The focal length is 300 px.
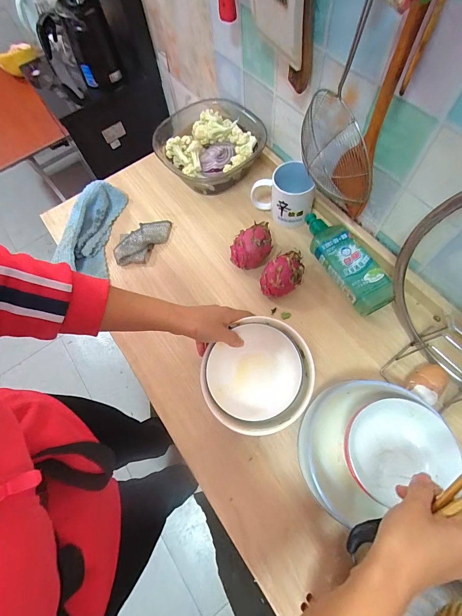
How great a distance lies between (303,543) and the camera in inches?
16.17

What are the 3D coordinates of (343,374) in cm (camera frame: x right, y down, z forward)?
(18.5, 10.9, 49.1)

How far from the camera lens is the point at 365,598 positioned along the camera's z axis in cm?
21.5

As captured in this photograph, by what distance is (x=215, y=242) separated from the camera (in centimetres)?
60.5

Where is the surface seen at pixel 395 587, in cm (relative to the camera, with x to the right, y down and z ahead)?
(12.1, 20.5, 21.9)

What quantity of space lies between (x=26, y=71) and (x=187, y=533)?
1520 mm

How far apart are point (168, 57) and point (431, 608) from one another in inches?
47.22

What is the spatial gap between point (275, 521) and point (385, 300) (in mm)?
372

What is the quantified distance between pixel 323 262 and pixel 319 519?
396 millimetres

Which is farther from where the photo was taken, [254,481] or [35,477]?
[254,481]

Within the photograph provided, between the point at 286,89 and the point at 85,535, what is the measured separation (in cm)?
66.2

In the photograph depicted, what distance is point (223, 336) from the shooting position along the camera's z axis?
41.1 cm

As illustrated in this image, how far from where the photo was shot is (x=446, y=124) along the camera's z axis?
13.96 inches

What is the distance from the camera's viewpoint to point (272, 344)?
438 mm

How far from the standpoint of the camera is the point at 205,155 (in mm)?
622

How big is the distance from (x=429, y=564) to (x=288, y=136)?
0.623 meters

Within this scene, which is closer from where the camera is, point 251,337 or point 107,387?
point 251,337

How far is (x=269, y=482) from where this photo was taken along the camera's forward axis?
1.447 feet

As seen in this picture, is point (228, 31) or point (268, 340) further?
point (228, 31)

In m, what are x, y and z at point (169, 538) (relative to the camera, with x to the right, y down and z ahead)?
(-0.209, 0.783, 1.015)

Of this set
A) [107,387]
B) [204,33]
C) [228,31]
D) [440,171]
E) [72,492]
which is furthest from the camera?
[107,387]

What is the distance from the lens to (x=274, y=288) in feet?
1.654

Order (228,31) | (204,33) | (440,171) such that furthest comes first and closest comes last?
(204,33), (228,31), (440,171)
